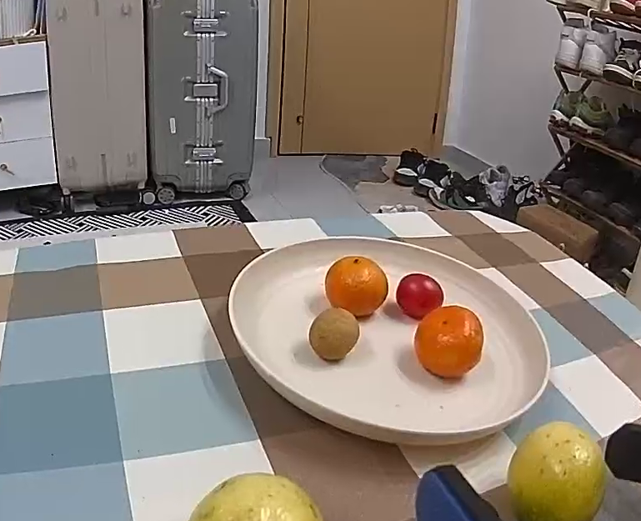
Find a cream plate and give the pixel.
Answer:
(507,415)

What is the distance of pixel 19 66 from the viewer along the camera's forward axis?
1255 mm

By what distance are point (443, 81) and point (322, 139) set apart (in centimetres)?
72.6

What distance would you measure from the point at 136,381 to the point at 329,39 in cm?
214.6

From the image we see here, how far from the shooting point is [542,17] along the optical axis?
187.2 cm

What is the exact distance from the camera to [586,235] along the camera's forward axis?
4.785 ft

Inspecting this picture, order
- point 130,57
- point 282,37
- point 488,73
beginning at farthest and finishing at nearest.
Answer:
point 488,73
point 282,37
point 130,57

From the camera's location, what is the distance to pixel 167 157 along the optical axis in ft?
5.165

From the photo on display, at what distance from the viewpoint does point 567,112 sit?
1553 millimetres

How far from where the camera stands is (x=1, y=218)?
142.6cm

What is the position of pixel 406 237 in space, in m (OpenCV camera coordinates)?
(0.080, -0.022, 0.472)

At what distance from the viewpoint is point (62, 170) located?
146.5 cm

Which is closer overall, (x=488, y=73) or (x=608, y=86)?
(x=608, y=86)

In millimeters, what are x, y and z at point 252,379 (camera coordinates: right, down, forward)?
(-36, 65, 273)

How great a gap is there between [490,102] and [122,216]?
1756 mm

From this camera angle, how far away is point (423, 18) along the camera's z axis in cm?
224.8

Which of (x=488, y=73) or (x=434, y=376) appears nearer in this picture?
(x=434, y=376)

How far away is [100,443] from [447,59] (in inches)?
100.67
